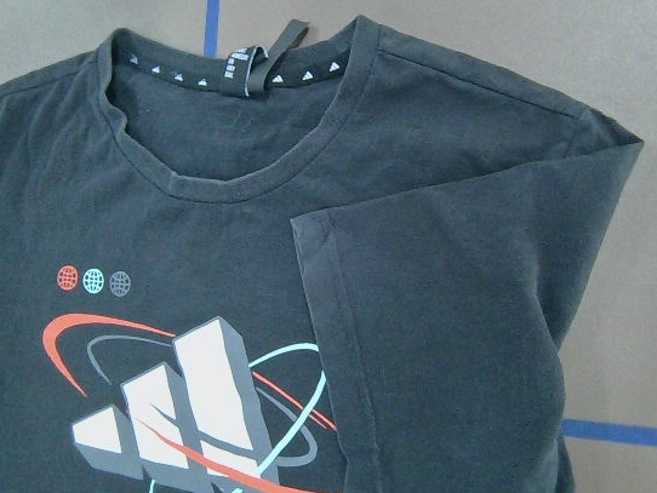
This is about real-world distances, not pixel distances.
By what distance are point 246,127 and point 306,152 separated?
0.161ft

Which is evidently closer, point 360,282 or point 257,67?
point 360,282

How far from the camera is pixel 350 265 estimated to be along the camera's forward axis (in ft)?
1.118

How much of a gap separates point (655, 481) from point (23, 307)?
0.425 metres

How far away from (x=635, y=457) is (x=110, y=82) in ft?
1.358

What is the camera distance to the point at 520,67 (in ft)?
1.075

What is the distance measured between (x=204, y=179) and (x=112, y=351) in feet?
0.450

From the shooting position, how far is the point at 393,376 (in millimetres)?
324

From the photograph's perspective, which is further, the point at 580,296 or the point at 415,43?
the point at 415,43

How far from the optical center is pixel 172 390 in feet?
1.231

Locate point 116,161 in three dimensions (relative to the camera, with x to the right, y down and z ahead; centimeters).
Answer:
(-15.0, -6.0, 40.5)

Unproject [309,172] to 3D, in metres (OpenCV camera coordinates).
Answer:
(-0.012, -0.047, 0.358)

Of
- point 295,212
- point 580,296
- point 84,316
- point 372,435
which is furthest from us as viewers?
point 84,316

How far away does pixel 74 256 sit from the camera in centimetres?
41.1

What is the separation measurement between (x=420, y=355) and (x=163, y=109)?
24.5cm

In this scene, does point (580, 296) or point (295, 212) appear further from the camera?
point (295, 212)

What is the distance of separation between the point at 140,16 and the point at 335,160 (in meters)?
0.193

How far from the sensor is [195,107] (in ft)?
1.284

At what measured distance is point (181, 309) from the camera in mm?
379

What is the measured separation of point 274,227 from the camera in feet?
1.189

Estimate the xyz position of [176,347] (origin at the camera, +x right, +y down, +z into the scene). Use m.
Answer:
(-0.102, 0.067, 0.378)

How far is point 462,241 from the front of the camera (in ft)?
1.047

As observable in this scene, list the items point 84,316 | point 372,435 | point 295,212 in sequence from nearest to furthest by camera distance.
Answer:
point 372,435
point 295,212
point 84,316
